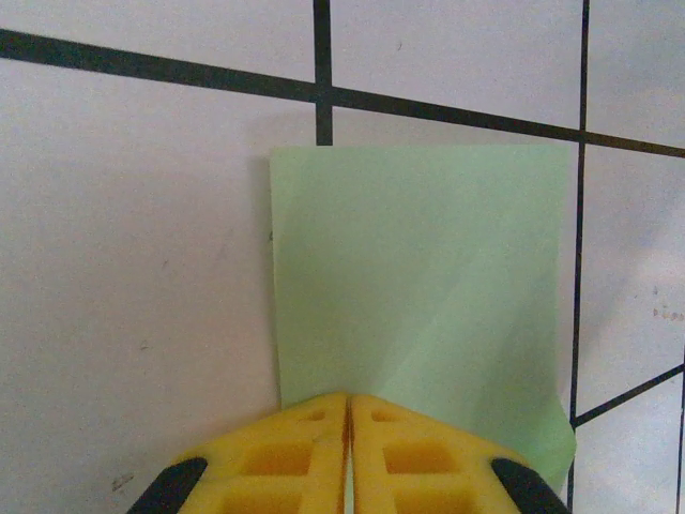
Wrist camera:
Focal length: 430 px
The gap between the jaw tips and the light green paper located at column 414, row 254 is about 4.0 cm.
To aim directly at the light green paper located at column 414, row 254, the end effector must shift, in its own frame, up.
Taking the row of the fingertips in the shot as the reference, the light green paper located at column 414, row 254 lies above it.
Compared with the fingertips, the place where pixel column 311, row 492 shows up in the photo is lower.
